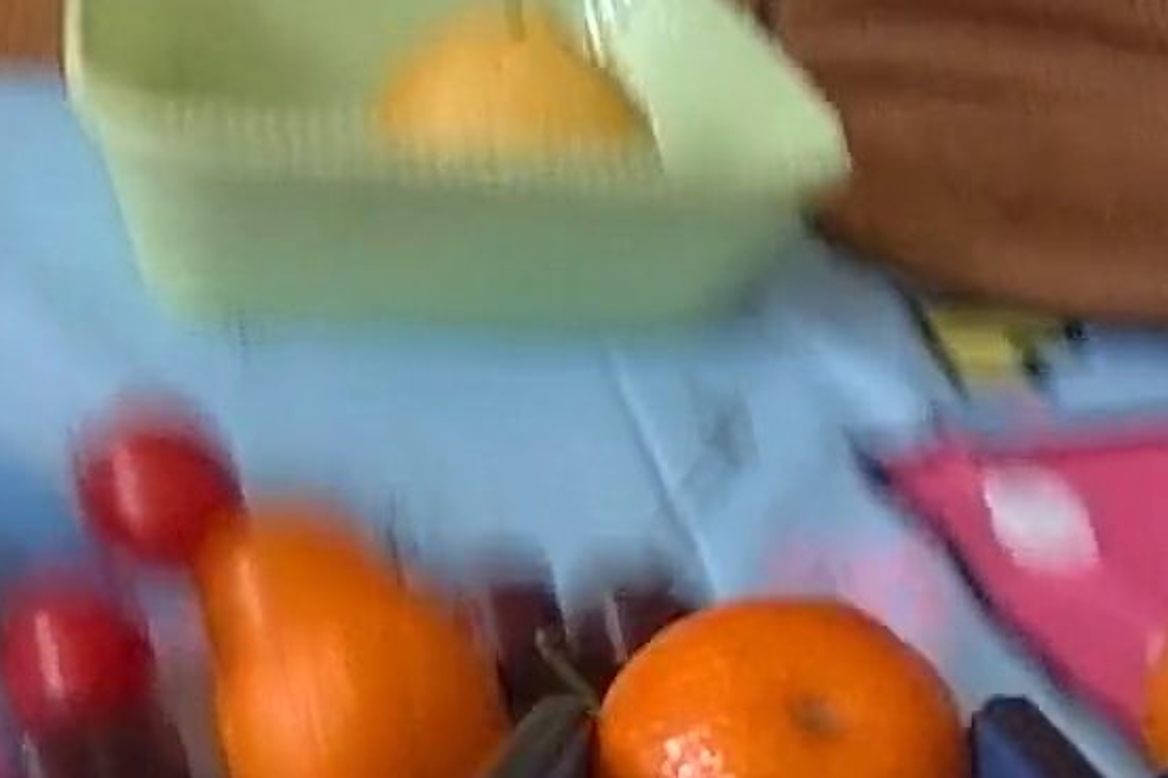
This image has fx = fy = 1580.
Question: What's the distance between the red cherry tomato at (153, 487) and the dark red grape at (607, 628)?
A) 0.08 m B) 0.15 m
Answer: A) 0.08 m

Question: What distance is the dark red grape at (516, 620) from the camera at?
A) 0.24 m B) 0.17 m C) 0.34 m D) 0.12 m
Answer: A) 0.24 m

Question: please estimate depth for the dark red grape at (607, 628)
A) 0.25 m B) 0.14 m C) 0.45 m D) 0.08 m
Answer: A) 0.25 m

